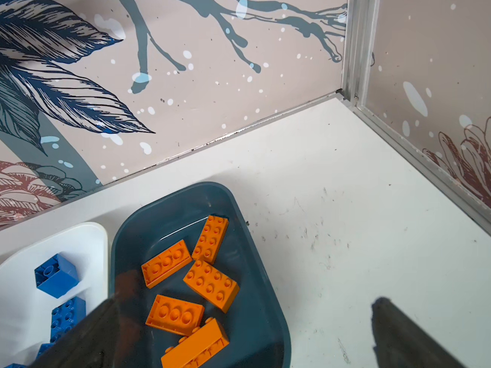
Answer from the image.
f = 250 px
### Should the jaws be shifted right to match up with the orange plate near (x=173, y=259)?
No.

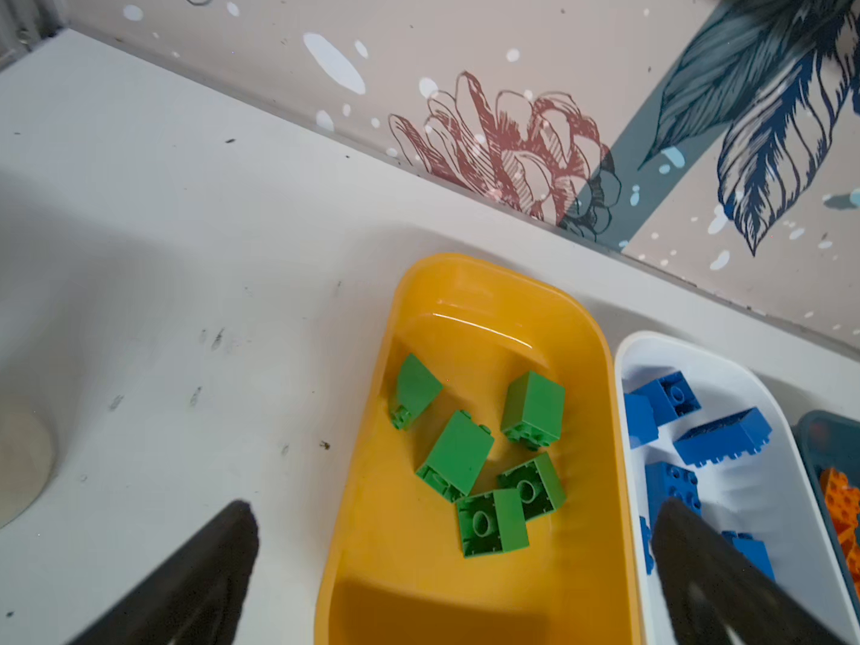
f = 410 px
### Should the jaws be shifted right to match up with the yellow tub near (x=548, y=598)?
Yes.

